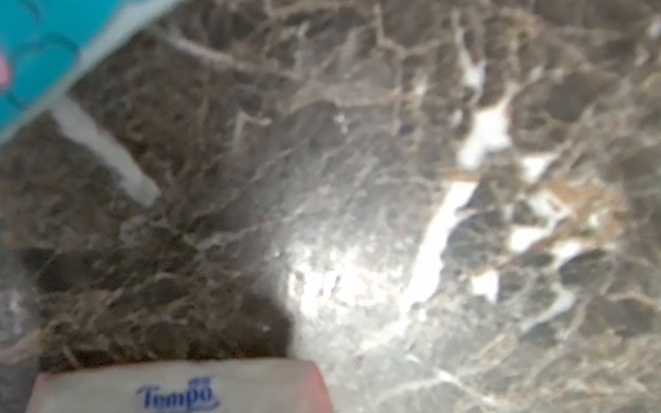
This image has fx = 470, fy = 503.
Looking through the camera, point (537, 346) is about 11.6 cm away.
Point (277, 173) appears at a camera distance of 8.1 cm.
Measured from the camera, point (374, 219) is 9.0 cm away.
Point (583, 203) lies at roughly 10.4 cm from the camera.
